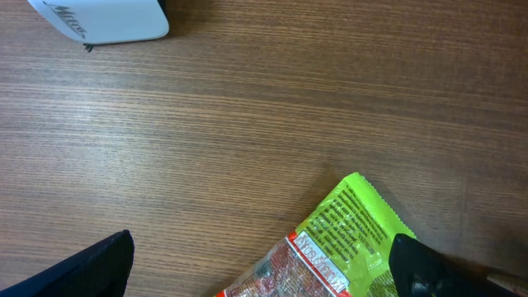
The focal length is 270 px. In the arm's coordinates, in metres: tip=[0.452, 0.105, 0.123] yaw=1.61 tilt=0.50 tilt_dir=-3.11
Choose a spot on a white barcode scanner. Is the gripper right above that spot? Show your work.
White barcode scanner: at (97, 21)
Going straight down, the gripper lands at: (261, 199)
Offset right in the picture ≈ -0.131 m
Offset up in the picture ≈ 0.140 m
Picture right, in the arm's axes = (cos(yaw), sin(yaw)) = (cos(1.61), sin(1.61)) = (-0.039, 0.999)
Picture up, in the arm's axes = (-sin(yaw), cos(yaw)) = (-0.999, -0.039)
Move = offset right × picture right + offset up × picture up = -0.131 × (-0.039, 0.999) + 0.140 × (-0.999, -0.039) = (-0.135, -0.136) m
Goal = tip + move = (0.452, 0.105) + (-0.135, -0.136) = (0.317, -0.031) m
Distance to move = √((-0.135)² + (-0.136)²) = 0.192 m
Lined up (within 0.02 m)? 0.192 ≥ 0.02, so no
